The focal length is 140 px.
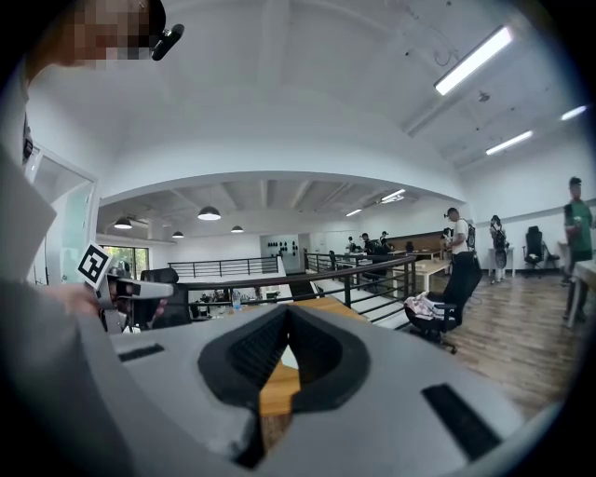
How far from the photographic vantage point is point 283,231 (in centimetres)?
715.3

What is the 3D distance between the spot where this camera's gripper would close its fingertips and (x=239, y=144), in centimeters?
186.7

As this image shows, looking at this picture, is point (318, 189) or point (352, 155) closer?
point (352, 155)

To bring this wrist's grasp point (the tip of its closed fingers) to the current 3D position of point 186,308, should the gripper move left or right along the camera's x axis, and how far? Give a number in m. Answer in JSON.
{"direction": "left", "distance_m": 0.986}

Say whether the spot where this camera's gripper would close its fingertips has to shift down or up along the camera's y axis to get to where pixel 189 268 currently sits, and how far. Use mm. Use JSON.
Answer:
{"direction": "down", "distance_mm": 1489}

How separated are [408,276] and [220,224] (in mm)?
7319

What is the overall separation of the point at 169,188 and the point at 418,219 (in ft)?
23.39

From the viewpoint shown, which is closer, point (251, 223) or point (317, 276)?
point (317, 276)

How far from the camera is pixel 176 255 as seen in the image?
6286 millimetres

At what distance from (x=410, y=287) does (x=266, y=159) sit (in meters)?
2.88

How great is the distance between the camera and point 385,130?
1919mm

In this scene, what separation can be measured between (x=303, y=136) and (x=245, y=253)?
633.3 cm

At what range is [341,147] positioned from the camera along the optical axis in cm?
167.5

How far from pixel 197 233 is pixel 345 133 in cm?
730.1

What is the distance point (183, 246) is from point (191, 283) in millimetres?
6841

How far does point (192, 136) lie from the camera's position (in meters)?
1.35

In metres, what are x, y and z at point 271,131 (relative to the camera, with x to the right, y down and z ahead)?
(-0.224, -1.355, 1.523)

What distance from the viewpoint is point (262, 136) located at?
4.907 ft

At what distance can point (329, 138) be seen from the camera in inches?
65.28

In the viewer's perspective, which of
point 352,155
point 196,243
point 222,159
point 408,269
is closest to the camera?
point 222,159

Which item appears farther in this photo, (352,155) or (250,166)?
(352,155)

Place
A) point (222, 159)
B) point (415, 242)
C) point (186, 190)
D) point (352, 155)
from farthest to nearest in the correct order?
point (415, 242) > point (186, 190) > point (352, 155) > point (222, 159)

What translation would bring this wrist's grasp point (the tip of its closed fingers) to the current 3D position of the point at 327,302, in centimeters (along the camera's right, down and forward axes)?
(36.6, 54.5, 113.3)

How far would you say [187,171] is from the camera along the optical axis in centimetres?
131.0

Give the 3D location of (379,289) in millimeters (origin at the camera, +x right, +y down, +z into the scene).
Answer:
(2305, 1286, 3128)

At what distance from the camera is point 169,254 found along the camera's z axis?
20.312 feet

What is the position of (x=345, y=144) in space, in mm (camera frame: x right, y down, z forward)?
(787, -1329, 1695)
